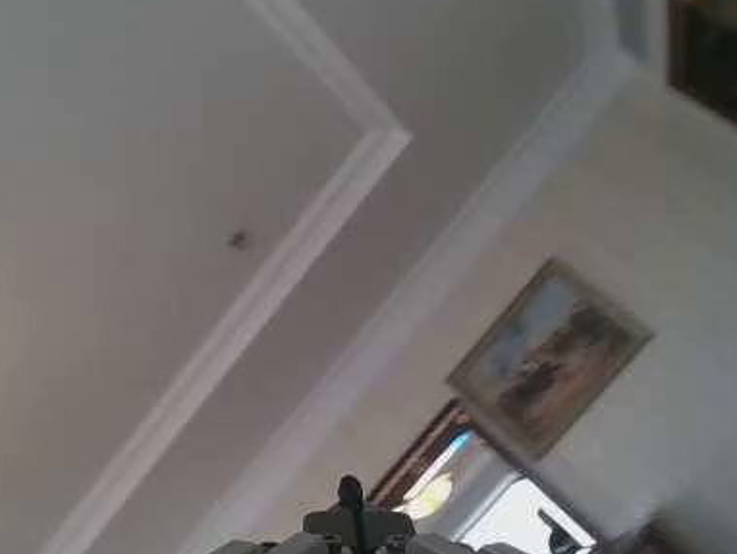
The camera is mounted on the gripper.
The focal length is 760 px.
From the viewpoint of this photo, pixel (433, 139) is 3.26 m away.
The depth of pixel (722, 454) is 3.30 m.
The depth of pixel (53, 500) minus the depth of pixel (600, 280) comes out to -0.61 m.
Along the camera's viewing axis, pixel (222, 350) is 3.17 m out.
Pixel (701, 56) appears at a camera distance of 3.42 m.
